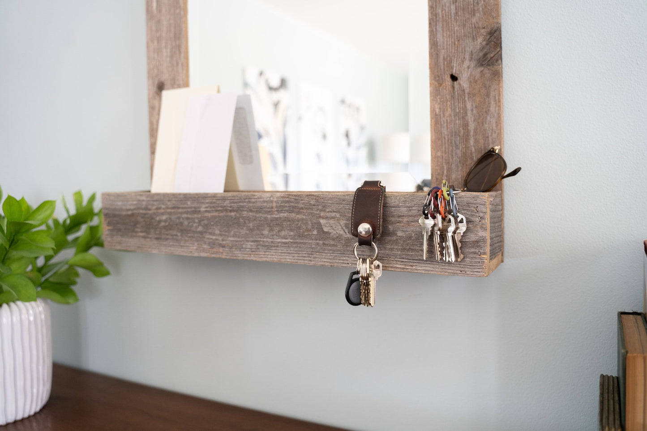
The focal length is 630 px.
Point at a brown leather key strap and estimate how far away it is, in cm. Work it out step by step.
Position in the image: (368, 211)
Edge pixels: (363, 245), (372, 181)
Size in pixels = sqrt((372 - 363)^2 + (245 - 181)^2) = 65 px
True size: about 8.0 cm
Distance from the camera = focal length * true size / size in pixels = 630 * 8.0 / 65 = 77.5 cm
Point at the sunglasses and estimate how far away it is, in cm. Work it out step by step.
Position in the image: (487, 172)
Edge pixels: (463, 189), (504, 160)
Size in pixels = sqrt((504 - 463)^2 + (189 - 160)^2) = 50 px
True size: about 6.6 cm
Distance from the camera = focal length * true size / size in pixels = 630 * 6.6 / 50 = 83.2 cm
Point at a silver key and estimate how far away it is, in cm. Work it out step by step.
Position in the image: (437, 236)
Edge pixels: (437, 213), (437, 260)
Size in pixels = 260 - 213 = 47 px
True size: about 5.6 cm
Distance from the camera = focal length * true size / size in pixels = 630 * 5.6 / 47 = 75.1 cm
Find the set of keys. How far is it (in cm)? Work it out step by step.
Position in the image: (443, 224)
Edge pixels: (443, 182), (446, 261)
Size in pixels = sqrt((446 - 443)^2 + (261 - 182)^2) = 79 px
True size: about 9.4 cm
Distance from the camera = focal length * true size / size in pixels = 630 * 9.4 / 79 = 75.0 cm
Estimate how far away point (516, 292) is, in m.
0.86
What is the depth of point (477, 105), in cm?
85.0
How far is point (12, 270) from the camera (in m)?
1.03
